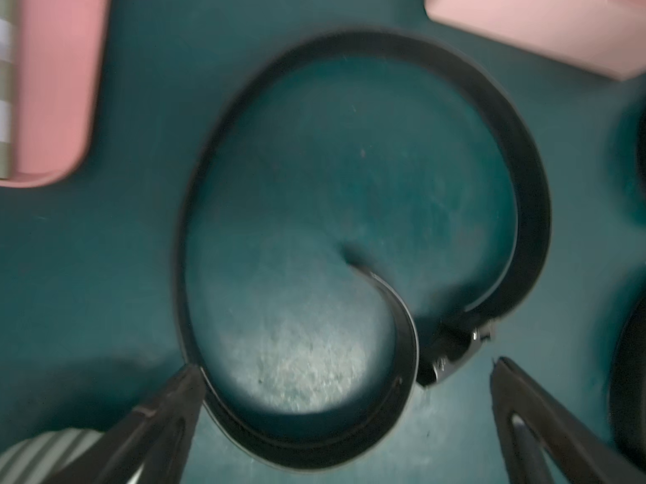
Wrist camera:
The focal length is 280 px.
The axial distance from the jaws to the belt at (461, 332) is 0.10 meters.
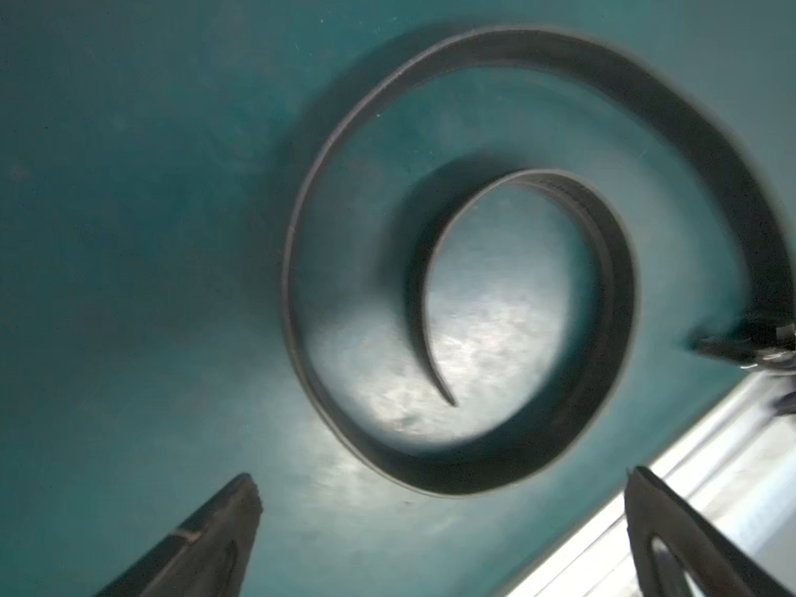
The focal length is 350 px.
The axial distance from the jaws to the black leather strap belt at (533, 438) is 0.10 meters.
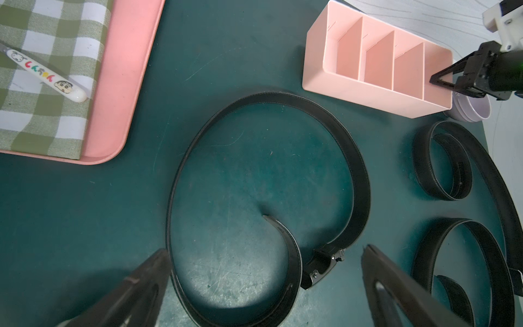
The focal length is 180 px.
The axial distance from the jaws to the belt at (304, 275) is 0.10 meters.
